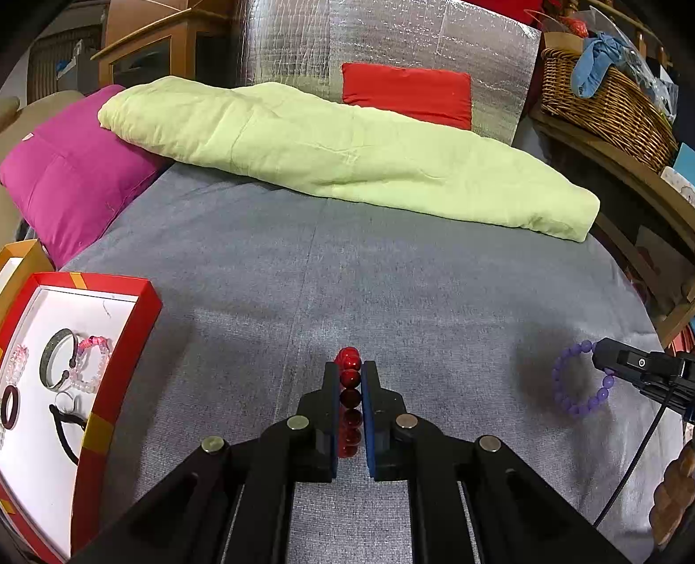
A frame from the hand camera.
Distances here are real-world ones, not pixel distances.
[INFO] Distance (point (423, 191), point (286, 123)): 21 centimetres
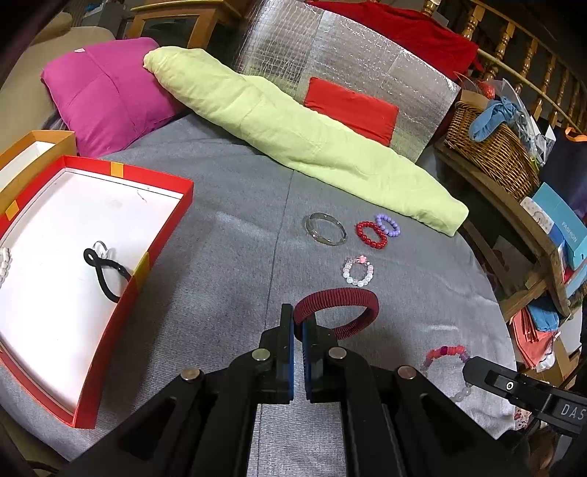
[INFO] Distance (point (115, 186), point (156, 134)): 19 centimetres
